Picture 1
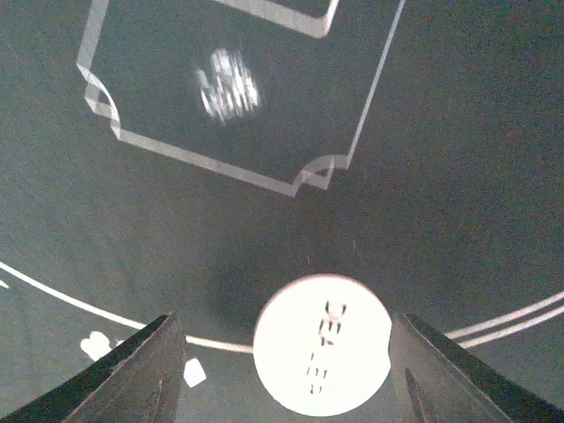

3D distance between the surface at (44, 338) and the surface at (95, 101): 7.8 cm
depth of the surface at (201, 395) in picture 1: 11.7 cm
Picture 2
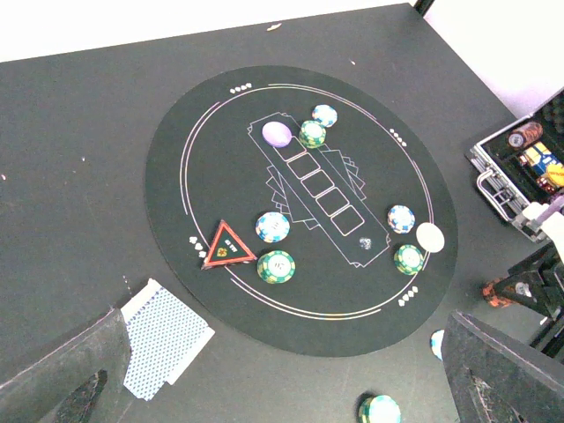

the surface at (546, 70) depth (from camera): 71.6 cm
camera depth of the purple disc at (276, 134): 53.4 cm
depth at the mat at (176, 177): 46.0 cm
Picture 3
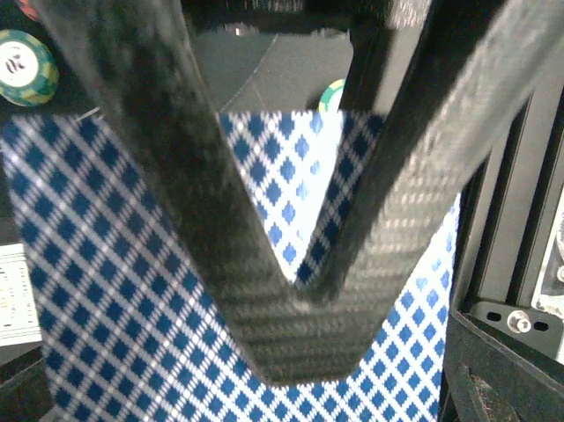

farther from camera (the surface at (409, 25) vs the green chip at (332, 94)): The green chip at (332, 94)
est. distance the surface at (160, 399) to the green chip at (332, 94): 19.8 cm
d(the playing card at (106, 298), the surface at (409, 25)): 6.9 cm
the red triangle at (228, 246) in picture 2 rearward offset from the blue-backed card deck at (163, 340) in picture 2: 8.4 cm
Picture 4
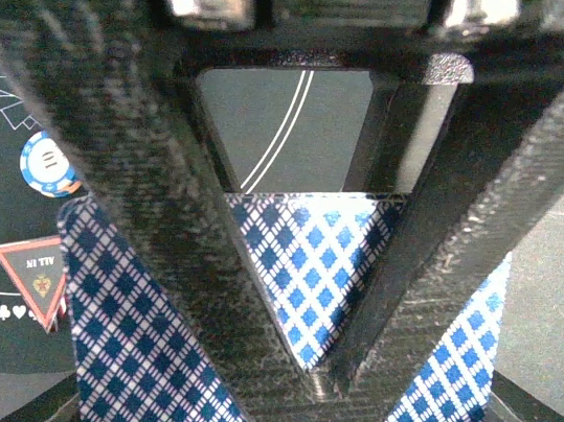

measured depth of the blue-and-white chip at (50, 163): 25.7 cm
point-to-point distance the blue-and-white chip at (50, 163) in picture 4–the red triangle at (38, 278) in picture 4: 7.2 cm
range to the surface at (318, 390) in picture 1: 11.7 cm
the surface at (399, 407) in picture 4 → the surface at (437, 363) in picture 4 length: 1.0 cm
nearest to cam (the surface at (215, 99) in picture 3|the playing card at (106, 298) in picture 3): The playing card at (106, 298) in picture 3
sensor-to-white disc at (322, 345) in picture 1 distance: 11.3 cm
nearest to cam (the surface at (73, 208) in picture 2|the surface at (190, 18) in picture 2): The surface at (73, 208) in picture 2
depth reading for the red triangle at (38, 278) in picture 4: 25.4 cm
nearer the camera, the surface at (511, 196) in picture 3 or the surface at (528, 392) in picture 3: The surface at (528, 392) in picture 3
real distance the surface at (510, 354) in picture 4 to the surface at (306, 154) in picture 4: 16.6 cm
